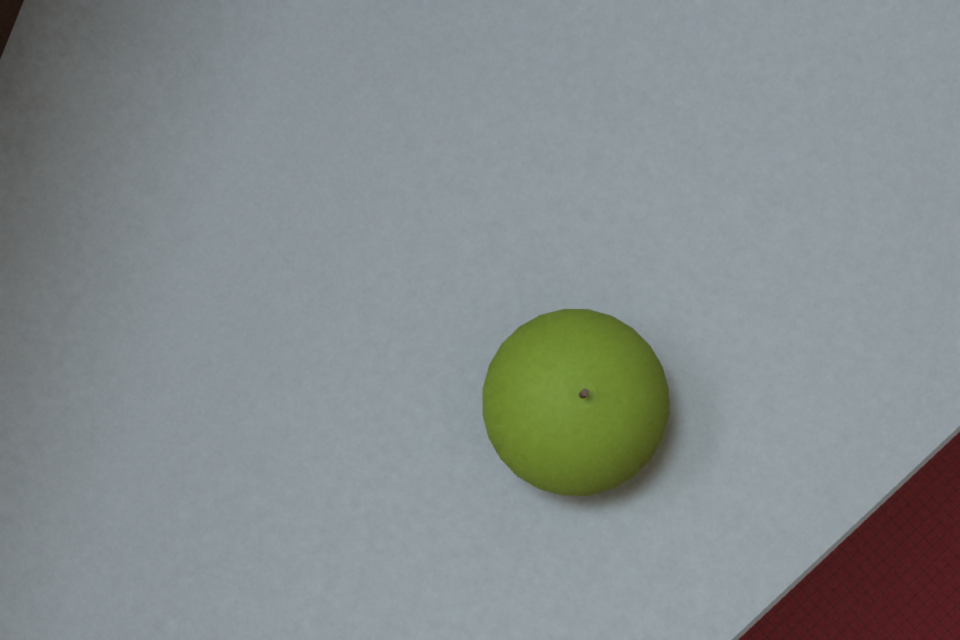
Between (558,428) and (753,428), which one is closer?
(558,428)

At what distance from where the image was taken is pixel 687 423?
19.20 inches

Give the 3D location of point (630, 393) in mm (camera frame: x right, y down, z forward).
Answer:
(50, 25, 431)

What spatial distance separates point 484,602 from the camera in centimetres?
47.8

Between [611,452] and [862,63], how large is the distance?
19.7 centimetres

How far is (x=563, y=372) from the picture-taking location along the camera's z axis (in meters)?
0.429

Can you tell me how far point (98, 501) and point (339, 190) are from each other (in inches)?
5.85

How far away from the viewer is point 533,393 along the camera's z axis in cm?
43.0

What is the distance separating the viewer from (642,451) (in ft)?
1.437

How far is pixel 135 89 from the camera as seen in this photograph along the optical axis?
505 mm

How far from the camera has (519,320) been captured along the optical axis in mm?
493

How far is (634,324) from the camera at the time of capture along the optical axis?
0.493 meters

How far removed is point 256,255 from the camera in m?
0.496

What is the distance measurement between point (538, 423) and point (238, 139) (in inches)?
6.73

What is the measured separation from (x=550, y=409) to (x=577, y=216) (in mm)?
100

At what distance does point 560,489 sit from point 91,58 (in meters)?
0.250

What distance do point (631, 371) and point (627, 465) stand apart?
0.032 meters

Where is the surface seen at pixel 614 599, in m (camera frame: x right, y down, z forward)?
(0.050, 0.104, 0.478)

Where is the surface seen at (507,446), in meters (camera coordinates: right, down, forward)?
(0.009, 0.043, 0.441)

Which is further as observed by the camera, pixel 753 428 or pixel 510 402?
pixel 753 428
